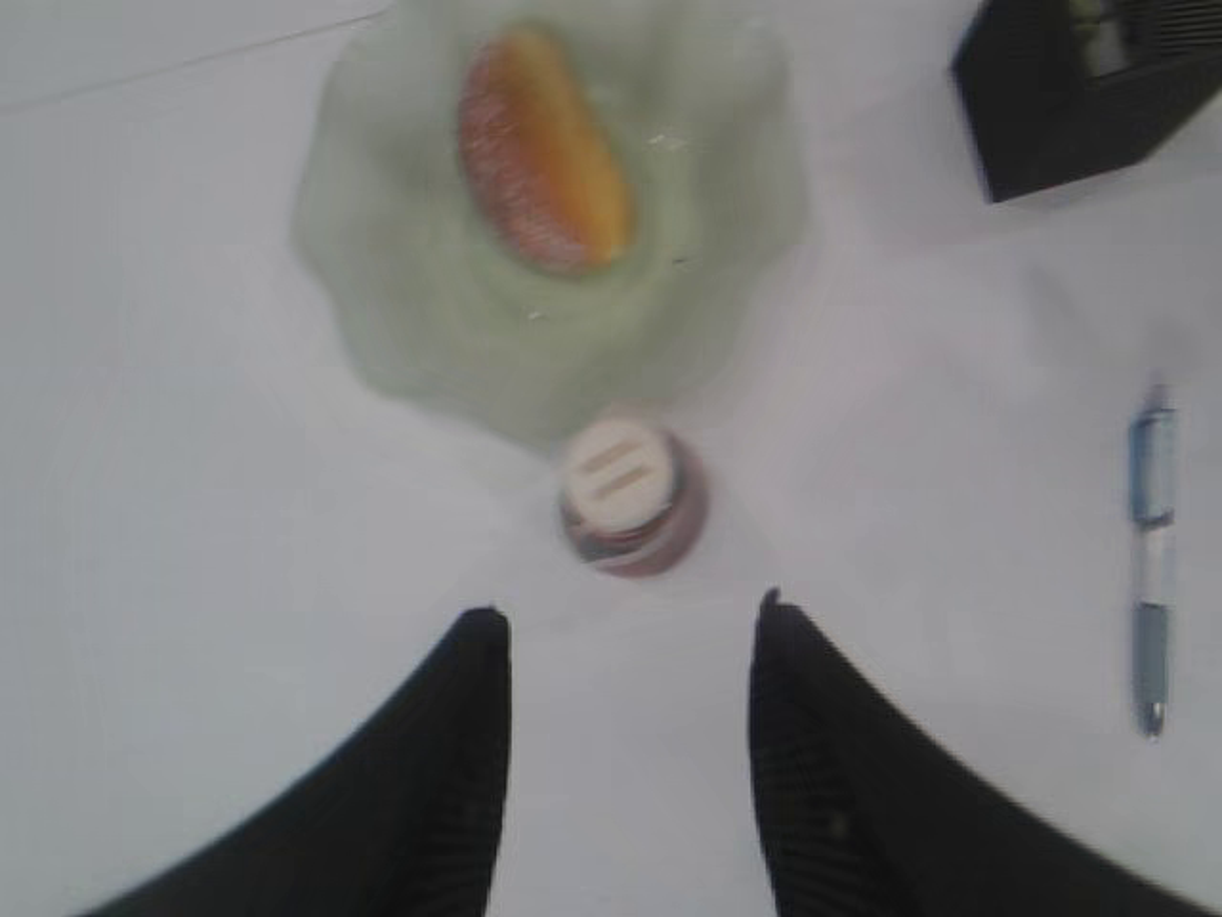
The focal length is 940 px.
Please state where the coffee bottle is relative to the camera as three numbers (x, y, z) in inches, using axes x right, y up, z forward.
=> (0.2, -0.8, 10.3)
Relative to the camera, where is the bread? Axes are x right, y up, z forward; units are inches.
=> (-1.2, 4.5, 15.4)
